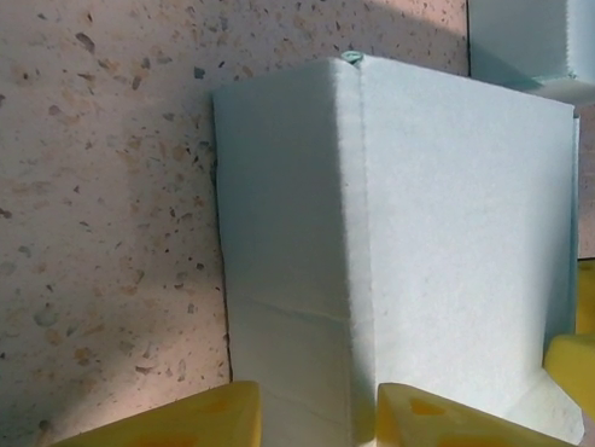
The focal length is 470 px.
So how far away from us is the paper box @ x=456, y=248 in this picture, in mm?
Somewhere near 119 mm.
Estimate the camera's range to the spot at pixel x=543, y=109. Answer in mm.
Approximately 157 mm.
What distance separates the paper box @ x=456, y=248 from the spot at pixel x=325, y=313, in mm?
Approximately 47 mm.
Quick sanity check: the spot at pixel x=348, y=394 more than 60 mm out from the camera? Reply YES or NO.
YES
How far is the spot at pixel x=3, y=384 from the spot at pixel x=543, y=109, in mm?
168 mm
